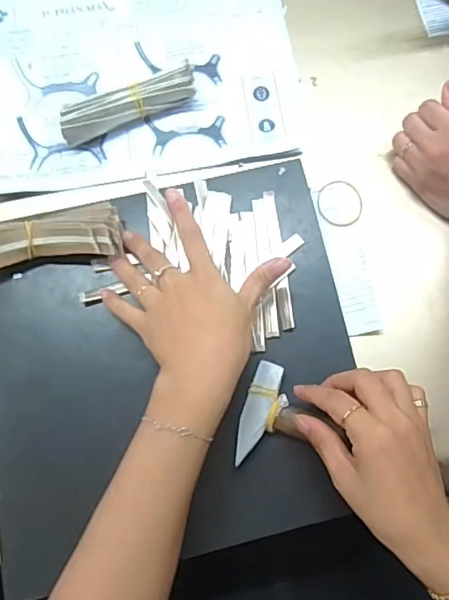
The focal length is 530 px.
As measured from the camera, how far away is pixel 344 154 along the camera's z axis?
0.498m

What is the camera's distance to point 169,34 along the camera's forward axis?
0.534m

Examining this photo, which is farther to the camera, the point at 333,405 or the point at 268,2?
the point at 268,2

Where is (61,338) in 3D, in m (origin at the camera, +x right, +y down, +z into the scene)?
(-0.133, 0.032, 0.456)

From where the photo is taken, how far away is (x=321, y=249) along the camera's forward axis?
0.459 m

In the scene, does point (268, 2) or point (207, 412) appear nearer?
point (207, 412)

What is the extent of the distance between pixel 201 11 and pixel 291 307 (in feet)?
1.026

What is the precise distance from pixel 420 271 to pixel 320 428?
0.601 feet

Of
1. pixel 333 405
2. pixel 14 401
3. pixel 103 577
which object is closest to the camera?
pixel 103 577

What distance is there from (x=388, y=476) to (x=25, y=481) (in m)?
0.281

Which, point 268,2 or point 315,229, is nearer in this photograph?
point 315,229

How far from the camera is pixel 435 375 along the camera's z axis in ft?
1.476

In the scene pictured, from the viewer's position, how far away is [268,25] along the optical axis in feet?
1.734

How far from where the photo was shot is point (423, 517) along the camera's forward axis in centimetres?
33.2

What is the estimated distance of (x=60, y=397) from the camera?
448 mm

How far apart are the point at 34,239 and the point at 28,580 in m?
0.262

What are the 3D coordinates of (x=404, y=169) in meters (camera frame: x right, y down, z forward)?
(0.167, -0.120, 0.478)

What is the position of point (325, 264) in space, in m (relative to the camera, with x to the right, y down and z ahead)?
(0.089, -0.031, 0.456)

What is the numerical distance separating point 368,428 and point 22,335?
0.291 m

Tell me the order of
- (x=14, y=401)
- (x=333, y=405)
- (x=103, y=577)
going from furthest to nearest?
(x=14, y=401), (x=333, y=405), (x=103, y=577)

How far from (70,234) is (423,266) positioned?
1.001ft

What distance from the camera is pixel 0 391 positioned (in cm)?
44.5

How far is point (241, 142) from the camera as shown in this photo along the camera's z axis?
506mm
